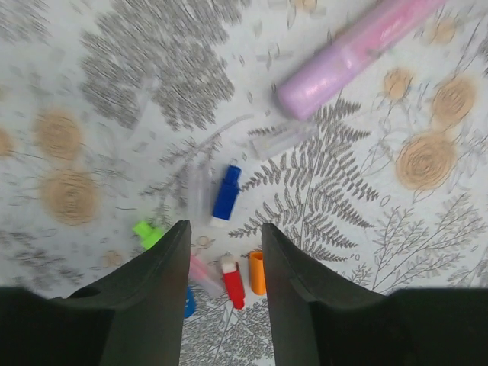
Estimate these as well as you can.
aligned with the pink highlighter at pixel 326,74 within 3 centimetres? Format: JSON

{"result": false}

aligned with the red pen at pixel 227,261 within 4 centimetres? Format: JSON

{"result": false}

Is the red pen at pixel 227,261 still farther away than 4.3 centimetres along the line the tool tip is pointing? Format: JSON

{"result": false}

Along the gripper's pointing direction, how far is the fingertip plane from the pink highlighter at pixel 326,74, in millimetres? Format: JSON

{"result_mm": 82}

